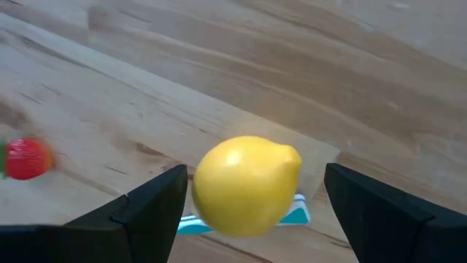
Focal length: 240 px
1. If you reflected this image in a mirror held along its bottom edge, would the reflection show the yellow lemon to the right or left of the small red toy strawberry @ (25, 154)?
Right
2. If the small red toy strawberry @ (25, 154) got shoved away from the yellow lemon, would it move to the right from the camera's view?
No
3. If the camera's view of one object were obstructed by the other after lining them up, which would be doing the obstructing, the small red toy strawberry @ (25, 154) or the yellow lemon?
The yellow lemon
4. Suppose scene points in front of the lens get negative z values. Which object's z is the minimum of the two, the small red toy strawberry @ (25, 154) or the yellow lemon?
The small red toy strawberry
